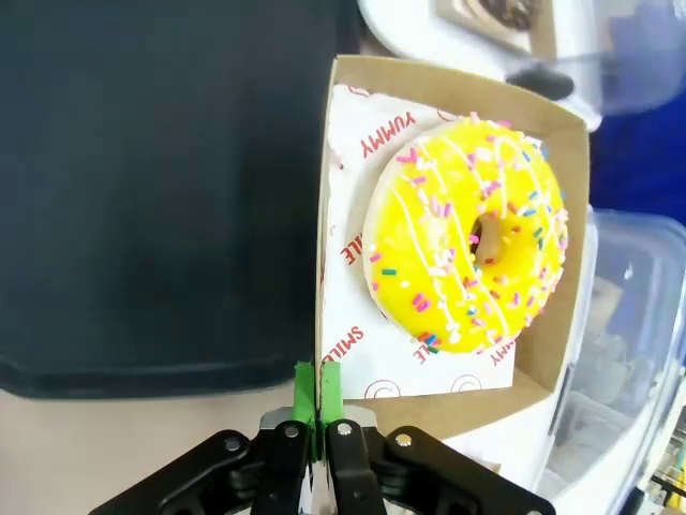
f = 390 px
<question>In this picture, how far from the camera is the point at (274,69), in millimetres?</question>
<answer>226 millimetres</answer>
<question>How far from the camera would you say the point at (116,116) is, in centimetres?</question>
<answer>19.2 centimetres</answer>
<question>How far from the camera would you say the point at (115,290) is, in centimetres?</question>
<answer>20.9 centimetres</answer>
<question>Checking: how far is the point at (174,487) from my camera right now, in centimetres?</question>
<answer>7.1 centimetres</answer>
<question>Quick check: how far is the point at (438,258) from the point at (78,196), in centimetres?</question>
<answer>20.3 centimetres</answer>
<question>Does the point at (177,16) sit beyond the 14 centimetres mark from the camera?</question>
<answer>Yes</answer>
